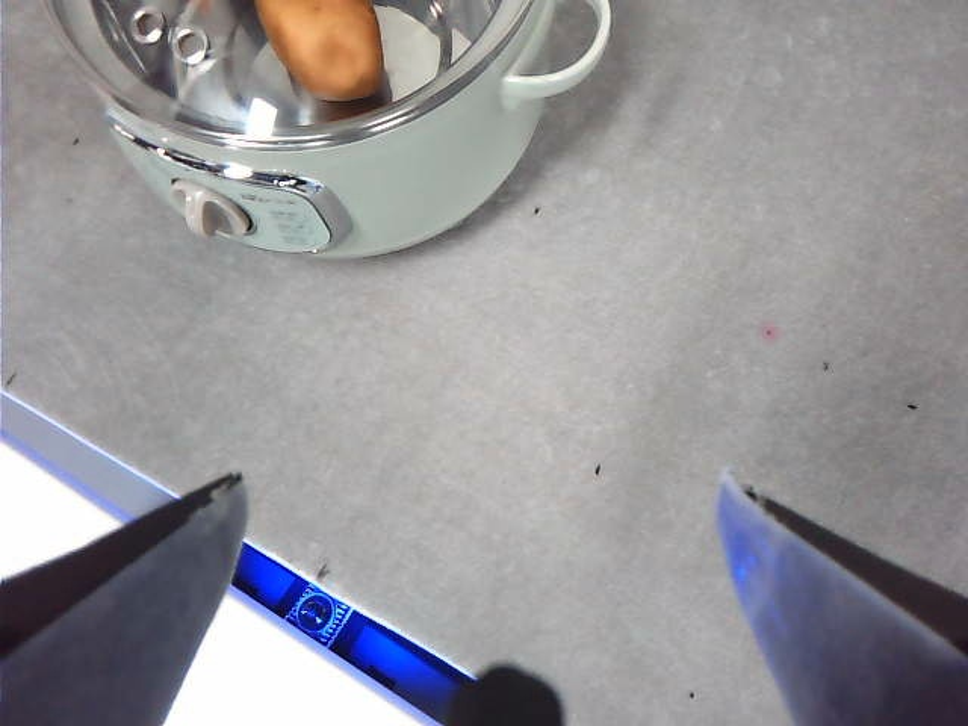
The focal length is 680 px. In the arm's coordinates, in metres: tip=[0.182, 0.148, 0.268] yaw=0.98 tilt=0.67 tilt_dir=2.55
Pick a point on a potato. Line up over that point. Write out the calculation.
Potato: pixel (321, 43)
Going straight down, the gripper lands at: (490, 545)
Gap right in the image ≈ -0.086 m
Gap up in the image ≈ 0.232 m
Image right, in the arm's axes = (cos(yaw), sin(yaw)) = (cos(0.98), sin(0.98)) = (0.557, 0.830)
Image up, in the arm's axes = (-sin(yaw), cos(yaw)) = (-0.830, 0.557)
Move = gap right × image right + gap up × image up = -0.086 × (0.557, 0.830) + 0.232 × (-0.830, 0.557) = (-0.240, 0.058) m
Goal = tip + move = (0.182, 0.148) + (-0.240, 0.058) = (-0.058, 0.206) m
Distance to move = √((-0.240)² + 0.058²) = 0.247 m
Lined up before moving (within 0.02 m)? 0.247 ≥ 0.02, so no
